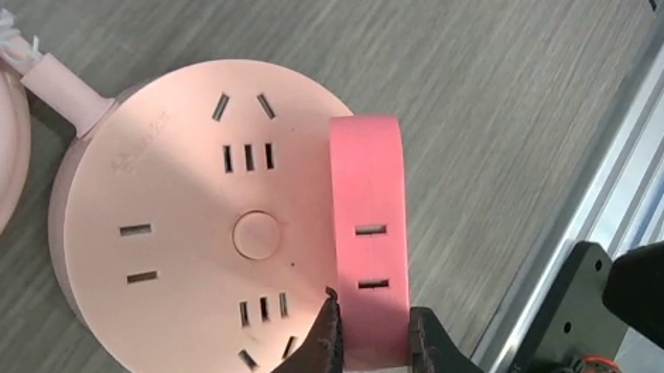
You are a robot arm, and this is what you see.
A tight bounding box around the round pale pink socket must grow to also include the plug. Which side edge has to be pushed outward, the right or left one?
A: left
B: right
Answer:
B
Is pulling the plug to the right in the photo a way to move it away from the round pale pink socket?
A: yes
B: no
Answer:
A
